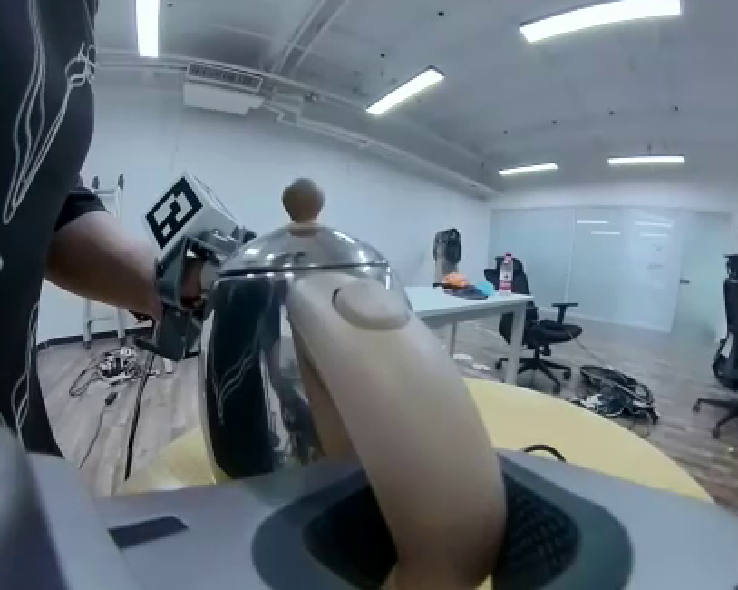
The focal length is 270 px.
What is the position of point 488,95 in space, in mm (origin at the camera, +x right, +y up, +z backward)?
(1711, 3272, -3582)

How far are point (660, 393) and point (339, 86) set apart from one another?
18.694ft

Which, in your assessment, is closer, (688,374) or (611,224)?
(688,374)

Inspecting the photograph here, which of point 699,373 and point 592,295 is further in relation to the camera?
point 592,295

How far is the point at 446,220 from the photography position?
223.12 inches

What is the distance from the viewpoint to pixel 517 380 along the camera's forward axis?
6.423 ft

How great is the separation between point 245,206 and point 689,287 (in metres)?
7.578

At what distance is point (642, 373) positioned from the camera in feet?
5.827

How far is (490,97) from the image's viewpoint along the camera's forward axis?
11.903 feet

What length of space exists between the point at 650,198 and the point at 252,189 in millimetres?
6973

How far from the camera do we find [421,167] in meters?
5.199

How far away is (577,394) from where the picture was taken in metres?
1.583

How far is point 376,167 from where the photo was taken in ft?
15.736

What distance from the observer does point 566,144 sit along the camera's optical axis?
14.339 ft

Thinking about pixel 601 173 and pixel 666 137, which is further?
pixel 601 173

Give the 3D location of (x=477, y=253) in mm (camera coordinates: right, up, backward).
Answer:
(2591, 1049, -6226)

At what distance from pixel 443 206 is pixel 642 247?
166.00 inches

